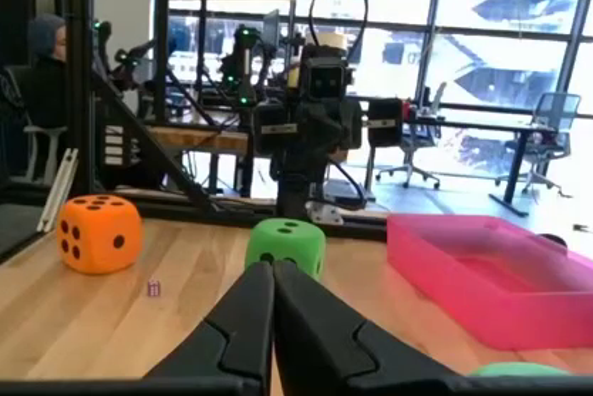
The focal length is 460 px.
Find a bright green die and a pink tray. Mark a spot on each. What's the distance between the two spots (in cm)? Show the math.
Bright green die: pixel (287, 240), depth ≈ 51.3 cm
Pink tray: pixel (533, 298), depth ≈ 44.4 cm
Gap in the image plane ≈ 23.6 cm
Depth gap = 51.3 − 44.4 = 6.9 cm
Straight-line distance = √(gap in the image plane² + depth gap²) = √(23.6² + 6.9²) = 24.6 cm
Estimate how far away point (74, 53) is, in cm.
72.1
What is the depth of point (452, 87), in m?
4.670
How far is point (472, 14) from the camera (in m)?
4.499
